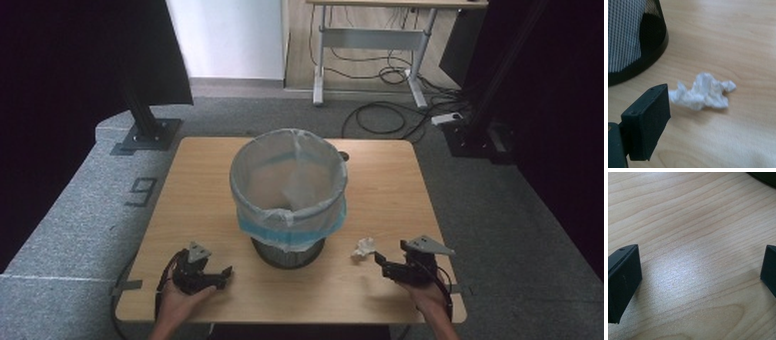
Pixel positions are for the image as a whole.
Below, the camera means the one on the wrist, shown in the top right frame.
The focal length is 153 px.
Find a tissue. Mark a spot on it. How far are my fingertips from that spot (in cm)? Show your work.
Where the fingertips would meet: pixel (724, 92), depth ~ 11.2 cm
Tissue: pixel (703, 92), depth ~ 16.7 cm
Forward = object depth - fingertip depth = 16.7 - 11.2 = 5.5 cm
Right of the fingertips ~ -1.8 cm
Down from the fingertips ~ 0.2 cm
Straight-line distance = sqrt(forward**2 + right**2 + down**2) = sqrt(5.5**2 + (-1.8)**2 + 0.2**2) = 5.8 cm
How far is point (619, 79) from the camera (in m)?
0.208
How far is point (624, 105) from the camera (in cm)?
18.6
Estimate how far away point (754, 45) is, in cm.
23.3
